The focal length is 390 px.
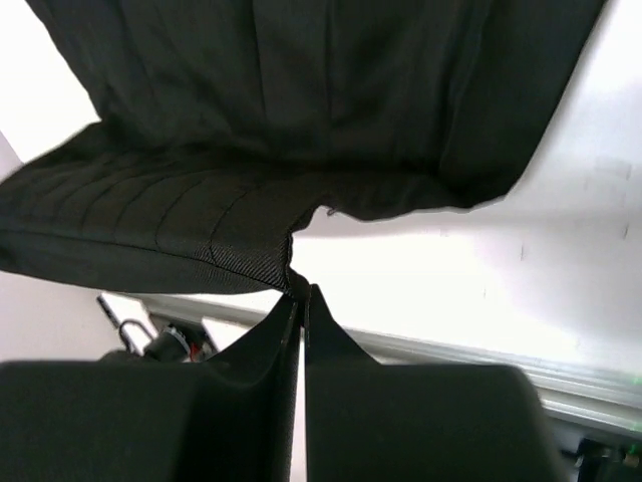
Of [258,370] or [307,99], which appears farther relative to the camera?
[307,99]

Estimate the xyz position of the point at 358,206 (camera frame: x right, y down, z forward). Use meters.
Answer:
(0.023, -0.025, 0.243)

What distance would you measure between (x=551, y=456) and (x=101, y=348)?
102.4 cm

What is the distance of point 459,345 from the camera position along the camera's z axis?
319 millimetres

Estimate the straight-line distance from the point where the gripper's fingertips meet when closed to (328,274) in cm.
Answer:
21.7

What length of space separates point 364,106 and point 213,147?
13.7 cm

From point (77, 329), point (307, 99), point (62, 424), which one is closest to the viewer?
point (62, 424)

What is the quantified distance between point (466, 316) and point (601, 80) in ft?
0.583

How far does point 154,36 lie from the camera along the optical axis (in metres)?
0.294

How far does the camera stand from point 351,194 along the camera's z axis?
0.241 meters

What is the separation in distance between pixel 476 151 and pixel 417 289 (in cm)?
12.9

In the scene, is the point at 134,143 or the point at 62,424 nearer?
the point at 62,424

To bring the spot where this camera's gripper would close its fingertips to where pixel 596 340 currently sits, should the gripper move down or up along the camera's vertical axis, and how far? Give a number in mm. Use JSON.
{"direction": "down", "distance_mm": 43}

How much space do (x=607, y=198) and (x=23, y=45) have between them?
1.994ft

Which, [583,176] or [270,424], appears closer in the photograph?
[270,424]

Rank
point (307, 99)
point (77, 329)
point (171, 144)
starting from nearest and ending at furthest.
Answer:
point (307, 99)
point (171, 144)
point (77, 329)

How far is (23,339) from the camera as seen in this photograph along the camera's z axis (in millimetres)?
775

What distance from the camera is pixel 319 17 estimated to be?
8.68 inches

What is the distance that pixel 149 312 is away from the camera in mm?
704

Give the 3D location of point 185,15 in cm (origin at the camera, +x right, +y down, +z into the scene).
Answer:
(-9.4, -15.9, 26.8)

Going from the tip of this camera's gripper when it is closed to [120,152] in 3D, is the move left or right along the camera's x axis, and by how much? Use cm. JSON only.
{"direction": "left", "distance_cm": 17.5}

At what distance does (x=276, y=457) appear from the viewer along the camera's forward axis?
6.6 cm

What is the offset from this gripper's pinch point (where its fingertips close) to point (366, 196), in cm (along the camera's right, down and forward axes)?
(3.4, -4.8, 9.1)

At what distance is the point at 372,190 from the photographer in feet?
0.791

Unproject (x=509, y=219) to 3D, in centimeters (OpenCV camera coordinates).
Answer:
(11.4, -1.7, 23.8)

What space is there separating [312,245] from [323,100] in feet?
0.463

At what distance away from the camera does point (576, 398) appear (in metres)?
0.280
